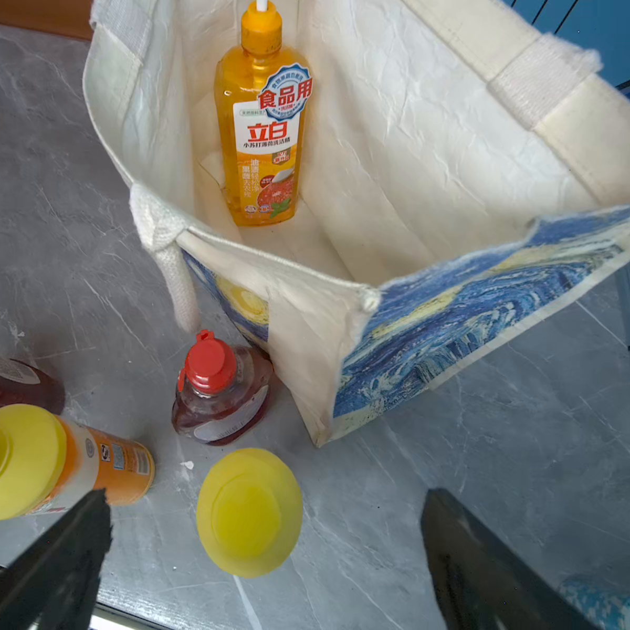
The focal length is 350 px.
> To centre the shopping bag at <489, 180> by trimming the frame, which side should I trim, right or left?
left
> Sliding the camera sideways to get the shopping bag at <489, 180> out of the shot quickest, which way should it move, left or right?
left
> If the photo is rotated 90 degrees clockwise, which ends up farther right: the yellow cap at <251, 495> or the yellow-capped orange plastic bottle at <262, 73>?
the yellow-capped orange plastic bottle
